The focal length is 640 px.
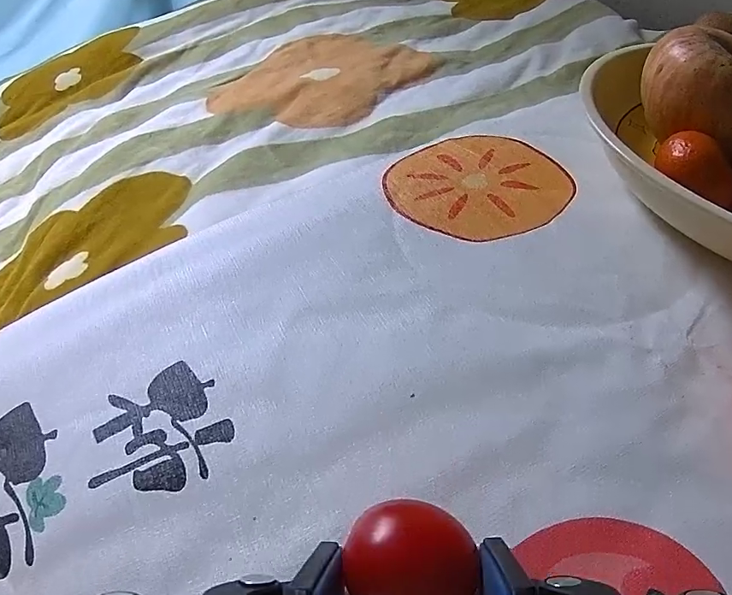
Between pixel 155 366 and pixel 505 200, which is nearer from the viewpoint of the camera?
pixel 155 366

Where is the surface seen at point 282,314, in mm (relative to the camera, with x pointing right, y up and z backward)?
(-30, -6, -232)

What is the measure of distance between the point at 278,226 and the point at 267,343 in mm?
68

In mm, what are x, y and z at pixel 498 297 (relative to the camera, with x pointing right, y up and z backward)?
(47, 1, -225)

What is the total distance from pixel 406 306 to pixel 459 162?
0.097 meters

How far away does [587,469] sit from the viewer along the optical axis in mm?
171

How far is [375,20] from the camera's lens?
0.920 meters

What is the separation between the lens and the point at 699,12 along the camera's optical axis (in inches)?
35.23

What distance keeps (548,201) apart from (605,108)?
5.9 cm

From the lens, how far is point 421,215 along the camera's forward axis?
0.868 feet

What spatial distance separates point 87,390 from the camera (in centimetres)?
21.8

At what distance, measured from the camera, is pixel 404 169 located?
11.51 inches

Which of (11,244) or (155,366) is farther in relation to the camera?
(11,244)

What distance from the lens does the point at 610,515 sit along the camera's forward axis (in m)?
0.159

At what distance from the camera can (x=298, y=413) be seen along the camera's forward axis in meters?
0.198

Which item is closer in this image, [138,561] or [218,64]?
[138,561]

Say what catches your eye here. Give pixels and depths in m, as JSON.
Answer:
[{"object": "small red tomato", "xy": [411, 573], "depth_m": 0.127}]

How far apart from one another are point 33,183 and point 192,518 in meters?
0.702
